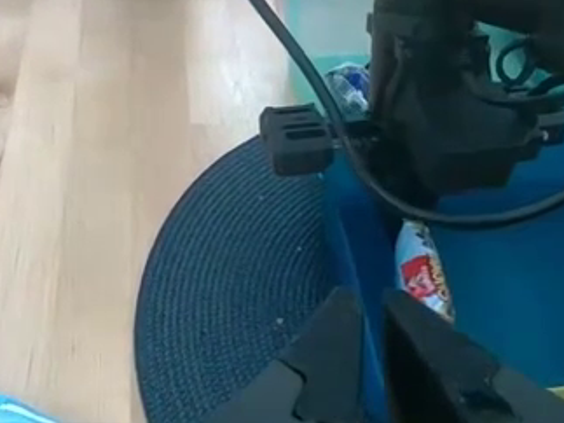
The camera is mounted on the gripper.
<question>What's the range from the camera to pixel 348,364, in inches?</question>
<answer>Estimated at 3 in.</answer>
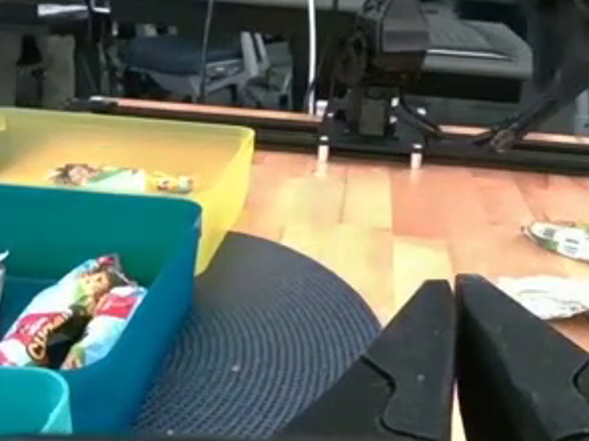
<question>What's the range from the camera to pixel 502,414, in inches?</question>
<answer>Estimated at 3 in.</answer>
